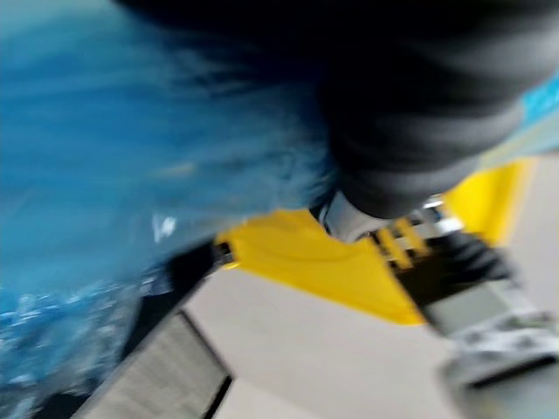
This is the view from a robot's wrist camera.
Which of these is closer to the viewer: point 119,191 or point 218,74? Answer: It looks like point 218,74 is nearer.
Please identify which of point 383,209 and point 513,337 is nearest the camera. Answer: Point 383,209 is closer.
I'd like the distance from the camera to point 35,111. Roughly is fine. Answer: About 3 in from the camera.
